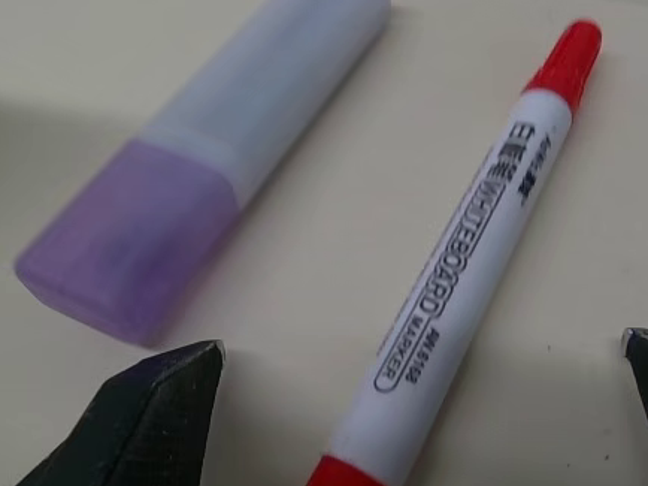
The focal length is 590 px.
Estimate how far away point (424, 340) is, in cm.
10.2
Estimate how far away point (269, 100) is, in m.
0.127
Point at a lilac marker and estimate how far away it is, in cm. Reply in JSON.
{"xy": [205, 144], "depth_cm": 11.8}
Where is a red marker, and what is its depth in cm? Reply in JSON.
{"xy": [465, 241], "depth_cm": 11.2}
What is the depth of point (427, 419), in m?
0.099
